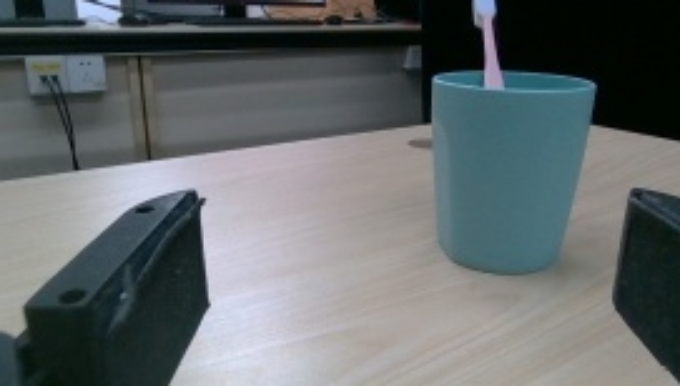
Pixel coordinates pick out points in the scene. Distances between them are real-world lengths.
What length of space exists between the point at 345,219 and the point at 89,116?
121.2cm

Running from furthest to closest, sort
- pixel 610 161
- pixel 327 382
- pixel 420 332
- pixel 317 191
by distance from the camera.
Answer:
pixel 610 161, pixel 317 191, pixel 420 332, pixel 327 382

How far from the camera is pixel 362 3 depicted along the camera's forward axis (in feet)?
7.493

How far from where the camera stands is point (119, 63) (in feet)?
4.559

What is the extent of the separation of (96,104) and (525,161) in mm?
1338

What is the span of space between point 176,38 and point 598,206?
1.010 meters

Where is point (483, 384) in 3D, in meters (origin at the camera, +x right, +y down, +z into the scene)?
(0.055, 0.074, 0.208)

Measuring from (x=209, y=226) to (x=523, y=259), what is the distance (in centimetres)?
19.8

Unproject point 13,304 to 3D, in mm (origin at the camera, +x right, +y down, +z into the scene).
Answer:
(-158, 54, 268)

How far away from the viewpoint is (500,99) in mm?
258

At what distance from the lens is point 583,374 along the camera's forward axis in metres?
0.213

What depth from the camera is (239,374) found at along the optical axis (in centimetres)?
21.6

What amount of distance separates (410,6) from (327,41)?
808 mm

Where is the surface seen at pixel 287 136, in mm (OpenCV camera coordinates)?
(-164, -178, 1721)

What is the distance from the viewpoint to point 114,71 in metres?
1.387

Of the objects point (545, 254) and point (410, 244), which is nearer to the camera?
point (545, 254)

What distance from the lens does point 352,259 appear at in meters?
0.314

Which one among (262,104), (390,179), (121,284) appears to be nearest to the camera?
(121,284)

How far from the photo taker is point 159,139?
1.510 meters

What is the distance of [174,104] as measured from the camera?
1.504m

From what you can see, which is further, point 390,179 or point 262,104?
point 262,104

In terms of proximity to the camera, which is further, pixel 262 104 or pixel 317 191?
pixel 262 104

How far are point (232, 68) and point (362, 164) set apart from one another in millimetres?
1150
